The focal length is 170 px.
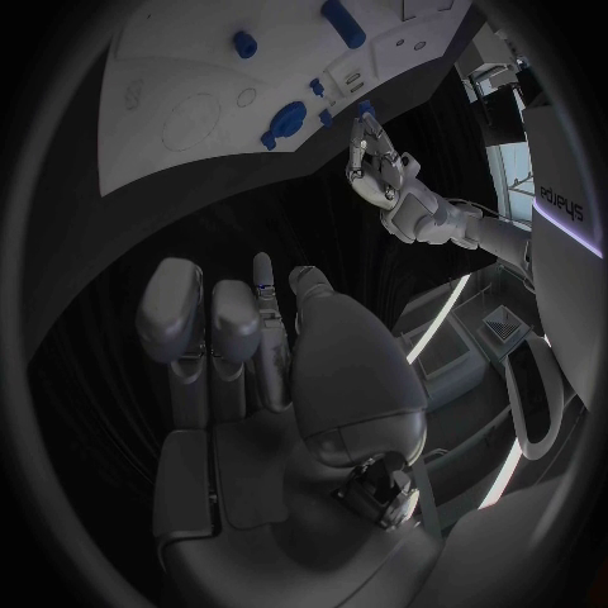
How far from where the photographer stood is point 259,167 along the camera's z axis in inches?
12.71

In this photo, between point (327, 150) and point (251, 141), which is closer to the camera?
point (251, 141)

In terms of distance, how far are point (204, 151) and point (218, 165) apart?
0.202ft

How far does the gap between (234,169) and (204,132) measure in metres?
0.141

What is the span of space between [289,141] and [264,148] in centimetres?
6.8

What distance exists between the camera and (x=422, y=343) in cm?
134.6

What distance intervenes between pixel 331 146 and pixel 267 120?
0.402 meters

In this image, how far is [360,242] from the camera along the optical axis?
914 mm

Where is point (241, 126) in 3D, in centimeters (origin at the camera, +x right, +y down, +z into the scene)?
(-7.4, -17.8, 16.0)

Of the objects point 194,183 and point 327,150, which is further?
point 327,150

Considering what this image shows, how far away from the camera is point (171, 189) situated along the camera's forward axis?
0.574ft

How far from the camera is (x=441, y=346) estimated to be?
1.735m

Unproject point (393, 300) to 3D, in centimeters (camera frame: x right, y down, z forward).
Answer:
(72.3, -1.6, 120.5)

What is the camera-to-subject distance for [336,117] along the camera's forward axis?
11.24 inches

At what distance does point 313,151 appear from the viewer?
43.5 centimetres

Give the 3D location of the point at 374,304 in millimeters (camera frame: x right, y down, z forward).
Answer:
(489, 7, 1061)

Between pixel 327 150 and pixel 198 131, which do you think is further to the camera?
pixel 327 150

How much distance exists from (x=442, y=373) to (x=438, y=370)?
0.229 feet

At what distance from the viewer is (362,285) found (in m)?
0.972

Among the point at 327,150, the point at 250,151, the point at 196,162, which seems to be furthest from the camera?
the point at 327,150

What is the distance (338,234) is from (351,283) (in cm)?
23.2

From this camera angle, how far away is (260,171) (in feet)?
1.136

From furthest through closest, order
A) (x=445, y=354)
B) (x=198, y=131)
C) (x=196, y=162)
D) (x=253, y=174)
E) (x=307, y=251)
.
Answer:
(x=445, y=354) → (x=307, y=251) → (x=253, y=174) → (x=196, y=162) → (x=198, y=131)
